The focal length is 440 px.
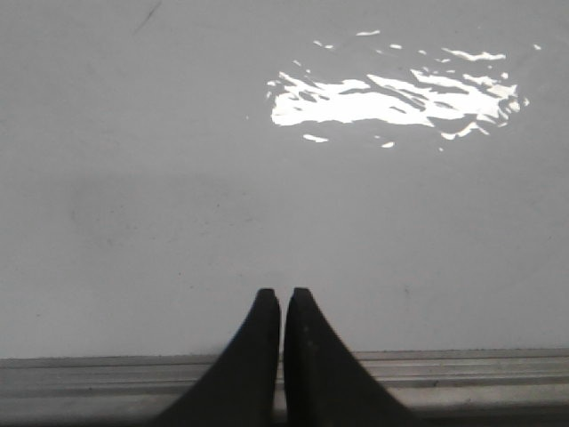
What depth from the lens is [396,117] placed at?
7.17 inches

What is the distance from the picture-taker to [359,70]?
185mm

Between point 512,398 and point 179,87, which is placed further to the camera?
point 179,87

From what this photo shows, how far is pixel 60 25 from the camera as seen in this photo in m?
0.18

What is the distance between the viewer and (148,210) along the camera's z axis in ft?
0.56

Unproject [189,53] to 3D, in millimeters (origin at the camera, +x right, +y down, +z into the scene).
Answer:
(-39, -58, 181)

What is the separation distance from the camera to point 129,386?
0.483ft

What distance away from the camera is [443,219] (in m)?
0.18

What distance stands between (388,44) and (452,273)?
0.10m

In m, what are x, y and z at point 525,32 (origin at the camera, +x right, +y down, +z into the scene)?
(0.105, -0.071, 0.192)

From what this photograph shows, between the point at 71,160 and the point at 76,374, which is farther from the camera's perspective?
the point at 71,160

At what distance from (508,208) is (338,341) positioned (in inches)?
4.87

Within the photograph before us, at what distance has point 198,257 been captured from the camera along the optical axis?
0.17 metres

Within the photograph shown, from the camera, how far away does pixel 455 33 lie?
19.1 cm

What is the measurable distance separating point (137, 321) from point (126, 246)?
1.11 inches

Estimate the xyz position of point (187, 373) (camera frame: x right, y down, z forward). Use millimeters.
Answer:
(-34, 61, 153)

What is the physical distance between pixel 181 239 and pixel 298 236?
4.6 centimetres

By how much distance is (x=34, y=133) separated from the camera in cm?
17.1

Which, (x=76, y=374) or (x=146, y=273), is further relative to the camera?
(x=146, y=273)

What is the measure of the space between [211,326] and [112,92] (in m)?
0.10

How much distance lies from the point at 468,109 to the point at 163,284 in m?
0.14
